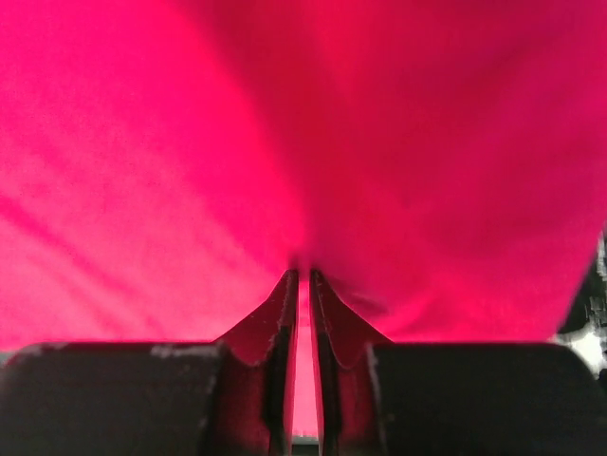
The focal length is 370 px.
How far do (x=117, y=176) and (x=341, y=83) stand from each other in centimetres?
9.1

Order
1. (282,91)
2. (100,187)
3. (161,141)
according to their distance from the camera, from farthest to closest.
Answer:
1. (100,187)
2. (161,141)
3. (282,91)

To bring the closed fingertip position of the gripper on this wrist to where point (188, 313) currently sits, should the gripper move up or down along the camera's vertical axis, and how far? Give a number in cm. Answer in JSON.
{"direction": "down", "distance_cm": 2.3}

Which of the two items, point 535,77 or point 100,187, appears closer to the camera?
point 535,77

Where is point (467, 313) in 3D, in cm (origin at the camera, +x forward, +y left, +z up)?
(14.7, -6.4, -3.3)

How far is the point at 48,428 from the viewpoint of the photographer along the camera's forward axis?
30mm

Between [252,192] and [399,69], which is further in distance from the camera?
[252,192]

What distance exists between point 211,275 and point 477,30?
133mm

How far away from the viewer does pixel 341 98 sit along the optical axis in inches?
3.88

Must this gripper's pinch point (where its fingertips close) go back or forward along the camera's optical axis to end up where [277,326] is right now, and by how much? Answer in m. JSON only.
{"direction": "back", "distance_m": 0.057}

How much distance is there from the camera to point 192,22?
0.094 m

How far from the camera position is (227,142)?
11.6 cm

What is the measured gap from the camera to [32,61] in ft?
0.369

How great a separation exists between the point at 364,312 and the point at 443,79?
3.83 inches

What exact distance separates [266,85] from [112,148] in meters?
0.064

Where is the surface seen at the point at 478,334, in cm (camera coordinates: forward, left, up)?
(15.5, -7.2, -4.3)

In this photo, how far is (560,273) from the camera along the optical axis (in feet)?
0.393

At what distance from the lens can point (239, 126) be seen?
0.112 m

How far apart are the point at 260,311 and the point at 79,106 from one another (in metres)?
0.090

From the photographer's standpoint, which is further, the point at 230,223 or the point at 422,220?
the point at 230,223

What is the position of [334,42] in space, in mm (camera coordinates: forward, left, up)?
(90, -7, 46)

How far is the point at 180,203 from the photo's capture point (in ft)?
0.458

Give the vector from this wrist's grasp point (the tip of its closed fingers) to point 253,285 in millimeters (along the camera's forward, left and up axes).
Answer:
(14, 22, -4)

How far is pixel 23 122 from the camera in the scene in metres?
0.129

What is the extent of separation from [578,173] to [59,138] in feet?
0.538

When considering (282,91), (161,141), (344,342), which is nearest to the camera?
(344,342)

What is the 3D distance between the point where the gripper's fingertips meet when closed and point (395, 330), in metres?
0.047
